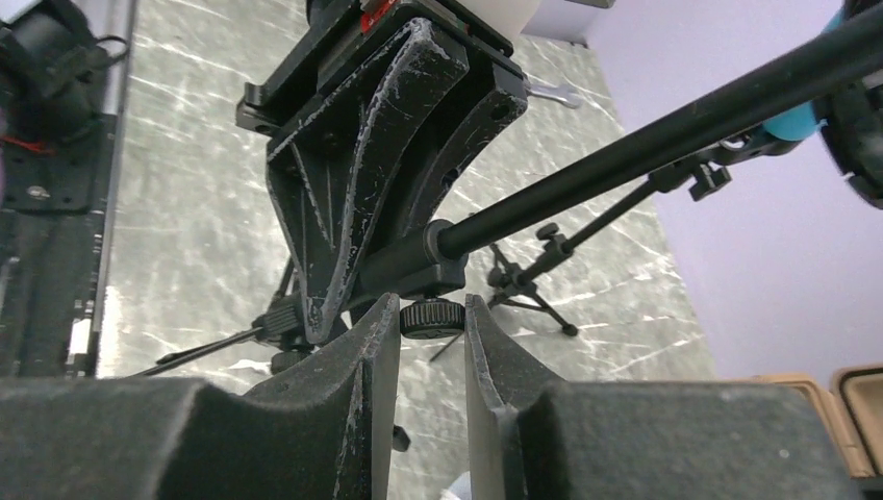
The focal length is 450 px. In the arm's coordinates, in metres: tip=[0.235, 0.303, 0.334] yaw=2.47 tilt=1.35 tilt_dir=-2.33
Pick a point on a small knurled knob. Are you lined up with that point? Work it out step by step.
Small knurled knob: at (432, 318)
Where the gripper would land if it went straight down: (432, 304)
Offset right in the picture ≈ -0.001 m
Offset up in the picture ≈ -0.007 m
Picture right, in the arm's axes = (cos(yaw), sin(yaw)) = (cos(2.47), sin(2.47)) = (-0.783, 0.622)
Picture up, in the arm's axes = (-sin(yaw), cos(yaw)) = (-0.622, -0.783)
Move = offset right * picture right + offset up * picture up = -0.001 * (-0.783, 0.622) + (-0.007) * (-0.622, -0.783) = (0.005, 0.005) m
New position = tip + move = (0.235, 0.303) + (0.005, 0.005) = (0.240, 0.308) m
Length of the move = sqrt(0.005^2 + 0.005^2) = 0.007 m
Lined up (within 0.02 m)? 0.007 < 0.02, so yes
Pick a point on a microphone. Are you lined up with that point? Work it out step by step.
Microphone: at (797, 123)
Where the gripper would land if it went straight down: (432, 304)
Offset right in the picture ≈ 0.206 m
Offset up in the picture ≈ 0.124 m
Picture right, in the arm's axes = (cos(yaw), sin(yaw)) = (cos(2.47), sin(2.47)) = (-0.783, 0.622)
Picture up, in the arm's axes = (-sin(yaw), cos(yaw)) = (-0.622, -0.783)
Move = offset right * picture right + offset up * picture up = 0.206 * (-0.783, 0.622) + 0.124 * (-0.622, -0.783) = (-0.238, 0.031) m
New position = tip + move = (0.235, 0.303) + (-0.238, 0.031) = (-0.003, 0.334) m
Length of the move = sqrt((-0.238)^2 + 0.031^2) = 0.240 m
Lined up (within 0.02 m)? 0.240 >= 0.02, so no
